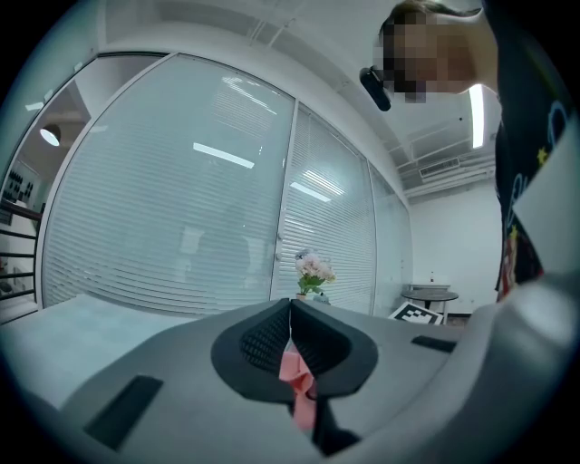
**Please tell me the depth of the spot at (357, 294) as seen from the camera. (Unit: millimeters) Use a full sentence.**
The camera is separated from the spot at (357, 294) by 981 millimeters.

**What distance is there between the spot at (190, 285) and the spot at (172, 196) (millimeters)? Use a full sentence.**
In the real scene, the spot at (190, 285) and the spot at (172, 196) are separated by 349 millimeters, point to point.

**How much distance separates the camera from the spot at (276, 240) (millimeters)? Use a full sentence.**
The spot at (276, 240) has a depth from the camera of 641 millimeters.

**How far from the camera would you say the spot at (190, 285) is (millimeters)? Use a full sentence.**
Seen from the camera, the spot at (190, 285) lies at a depth of 426 millimeters.

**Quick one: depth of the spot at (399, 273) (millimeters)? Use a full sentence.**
The depth of the spot at (399, 273) is 1627 millimeters.

